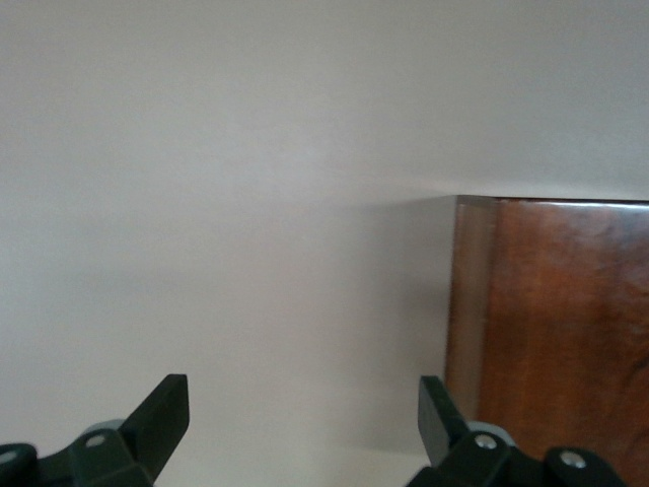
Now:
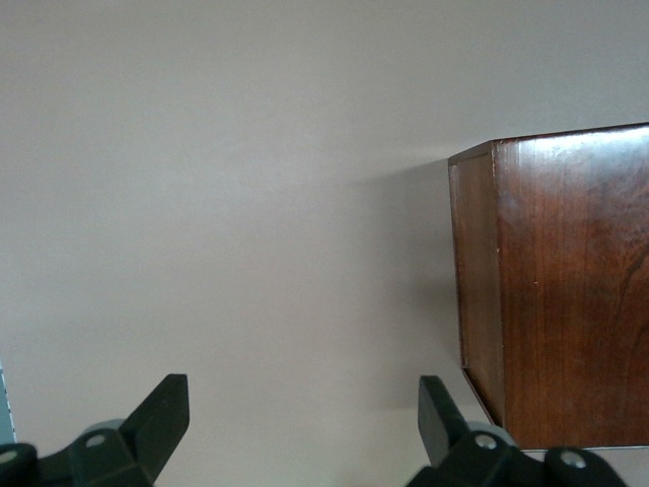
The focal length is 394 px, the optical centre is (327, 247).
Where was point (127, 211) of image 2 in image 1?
[119, 203]
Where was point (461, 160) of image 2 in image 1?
[470, 203]
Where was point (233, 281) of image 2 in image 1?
[216, 290]
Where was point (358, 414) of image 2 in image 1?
[327, 445]
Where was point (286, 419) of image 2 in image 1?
[253, 438]
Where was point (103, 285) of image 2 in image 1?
[88, 275]
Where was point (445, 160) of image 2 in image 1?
[453, 197]
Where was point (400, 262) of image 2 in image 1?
[390, 297]
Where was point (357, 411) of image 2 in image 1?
[326, 442]
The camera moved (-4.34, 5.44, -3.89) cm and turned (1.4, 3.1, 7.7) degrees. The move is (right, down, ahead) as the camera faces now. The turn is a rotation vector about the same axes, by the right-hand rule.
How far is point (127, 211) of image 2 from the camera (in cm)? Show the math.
Match in image 1: (119, 203)
Lens distortion: small
Without the rotation = (119, 203) rotated by (-1.4, -3.1, -7.7) degrees = (88, 242)
Disparity in x = 88 - 127 = -39 px
Pixels from centre = 88 - 327 = -239 px
Depth = (focal length * move right - pixels from centre * move ahead) / disparity = (394 * (-4.34) - (-239) * (-3.89)) / (-39) = (-1709.96 - 929.71) / (-39) = -2639.67 / (-39) = 67.7 cm
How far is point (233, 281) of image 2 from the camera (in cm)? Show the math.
Match in image 1: (216, 290)
Lens distortion: small
Without the rotation = (216, 290) rotated by (-1.4, -3.1, -7.7) degrees = (200, 317)
Disparity in y = 317 - 281 = 36 px
Pixels from centre = 317 - 247 = 70 px
Depth = (focal length * move down - pixels from centre * move ahead) / disparity = (394 * 5.44 - 70 * (-3.89)) / 36 = (2143.36 - (-272.3)) / 36 = 2415.66 / 36 = 67.1 cm
